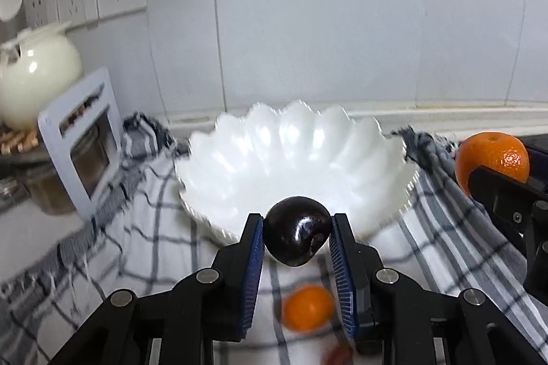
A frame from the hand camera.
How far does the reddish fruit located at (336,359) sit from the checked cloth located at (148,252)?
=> Approximately 23.1 centimetres.
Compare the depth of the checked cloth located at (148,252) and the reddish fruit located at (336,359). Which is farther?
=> The checked cloth is the more distant one.
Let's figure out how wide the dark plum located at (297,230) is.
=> Around 2.6 centimetres across.
